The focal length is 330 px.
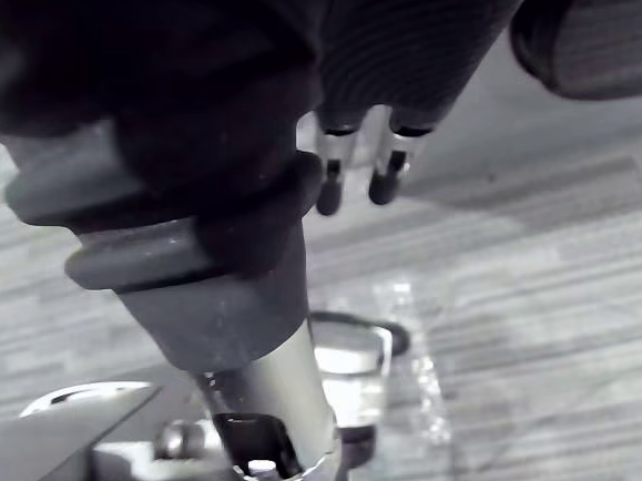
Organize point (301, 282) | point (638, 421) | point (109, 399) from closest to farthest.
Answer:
point (301, 282)
point (109, 399)
point (638, 421)

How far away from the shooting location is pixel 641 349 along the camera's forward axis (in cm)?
53.5

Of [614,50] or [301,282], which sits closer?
[301,282]

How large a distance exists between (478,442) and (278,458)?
0.580 metres

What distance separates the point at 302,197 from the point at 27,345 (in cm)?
86.4

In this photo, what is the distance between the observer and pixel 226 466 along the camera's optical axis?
0.156m

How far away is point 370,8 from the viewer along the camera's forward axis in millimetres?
91

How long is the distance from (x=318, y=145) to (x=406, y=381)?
54.3cm

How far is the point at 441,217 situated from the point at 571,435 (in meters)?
0.398

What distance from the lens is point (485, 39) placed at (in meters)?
0.101

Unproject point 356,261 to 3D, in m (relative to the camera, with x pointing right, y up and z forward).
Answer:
(0.063, -0.037, 0.601)

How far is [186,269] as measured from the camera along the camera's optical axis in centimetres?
6.0

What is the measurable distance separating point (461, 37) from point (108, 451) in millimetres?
232

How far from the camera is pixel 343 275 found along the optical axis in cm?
60.0

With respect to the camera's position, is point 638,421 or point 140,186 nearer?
point 140,186

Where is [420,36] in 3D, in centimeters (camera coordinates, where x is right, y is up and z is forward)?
(2.6, 5.3, 9.1)

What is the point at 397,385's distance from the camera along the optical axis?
1.851 feet

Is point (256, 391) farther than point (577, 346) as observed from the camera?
No

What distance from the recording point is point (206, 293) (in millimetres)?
67

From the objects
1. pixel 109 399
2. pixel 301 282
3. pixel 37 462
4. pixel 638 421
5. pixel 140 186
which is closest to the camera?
pixel 140 186

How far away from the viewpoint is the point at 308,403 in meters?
0.093

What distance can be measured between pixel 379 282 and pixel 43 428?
492 mm

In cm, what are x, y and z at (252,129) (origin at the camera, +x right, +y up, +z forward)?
(-1.1, 1.8, 5.4)
